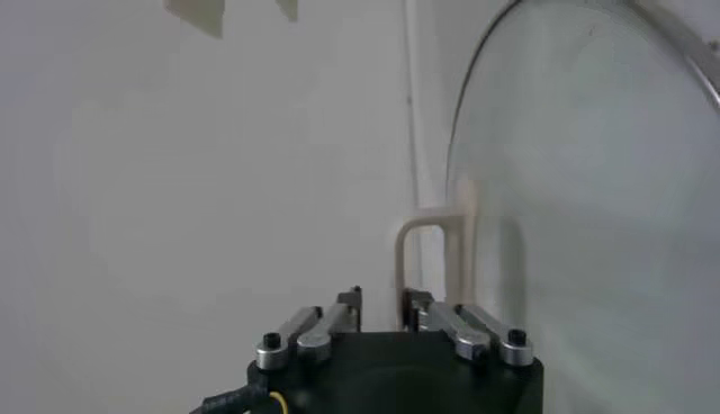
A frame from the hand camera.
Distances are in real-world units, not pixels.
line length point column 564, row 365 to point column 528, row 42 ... 15.5 cm.
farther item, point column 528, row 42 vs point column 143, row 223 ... Point column 143, row 223.
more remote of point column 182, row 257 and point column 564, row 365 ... Point column 182, row 257.
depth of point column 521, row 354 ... 15.0 cm.
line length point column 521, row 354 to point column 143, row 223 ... 57.1 cm.
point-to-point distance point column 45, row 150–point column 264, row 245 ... 34.8 cm.
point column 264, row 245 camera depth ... 56.8 cm.
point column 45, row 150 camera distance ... 53.7 cm.
